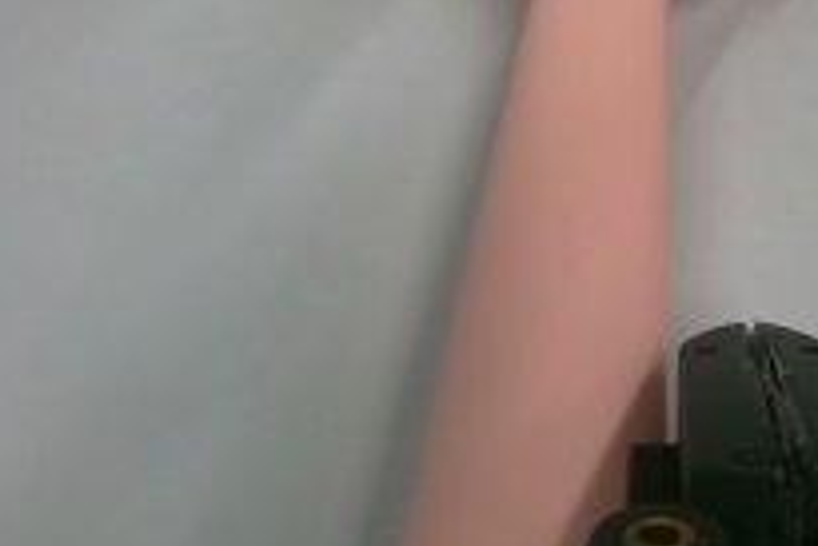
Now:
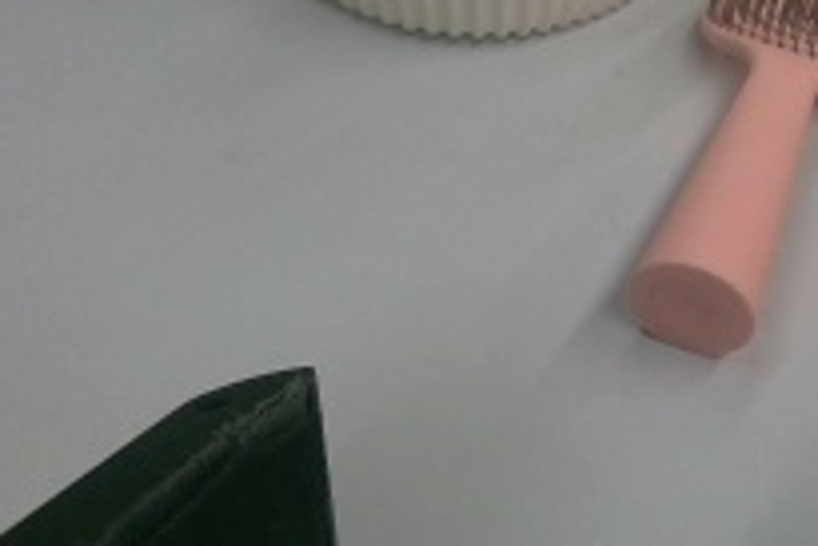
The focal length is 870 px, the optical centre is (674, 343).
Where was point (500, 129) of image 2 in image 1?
[33, 148]
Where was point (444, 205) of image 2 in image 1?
out of view
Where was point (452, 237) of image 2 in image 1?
out of view
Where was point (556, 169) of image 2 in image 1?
[143, 223]
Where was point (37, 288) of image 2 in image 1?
out of view
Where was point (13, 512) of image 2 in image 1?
out of view
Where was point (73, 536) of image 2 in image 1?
on the gripper
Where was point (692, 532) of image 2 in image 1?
out of view
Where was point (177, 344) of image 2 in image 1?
out of view
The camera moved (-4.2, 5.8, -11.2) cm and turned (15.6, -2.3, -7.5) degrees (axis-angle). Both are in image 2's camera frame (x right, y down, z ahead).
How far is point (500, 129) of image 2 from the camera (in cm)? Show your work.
Same point in image 1: (33, 148)
Lens distortion: too large to triangulate
Depth ≈ 25.6 cm
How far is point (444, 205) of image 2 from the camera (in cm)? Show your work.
Same point in image 1: out of view, so can't triangulate
Depth ≈ 23.5 cm
